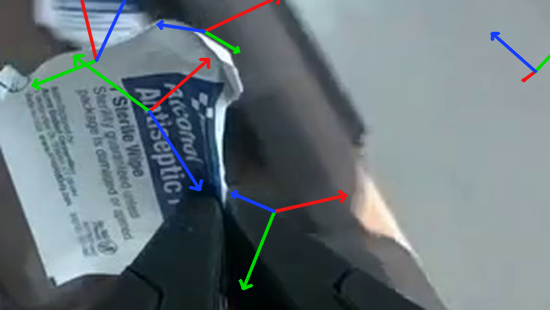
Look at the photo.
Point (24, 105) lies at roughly 11.0 centimeters from the camera.
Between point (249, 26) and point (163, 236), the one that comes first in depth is point (163, 236).
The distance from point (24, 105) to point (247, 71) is 16.5 centimeters.
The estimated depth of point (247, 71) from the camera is 26.9 centimeters.
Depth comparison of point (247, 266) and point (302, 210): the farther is point (302, 210).
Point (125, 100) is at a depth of 10.6 centimeters.
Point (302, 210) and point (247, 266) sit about 20.4 centimeters from each other.
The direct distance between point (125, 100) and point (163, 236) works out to 3.2 centimeters.
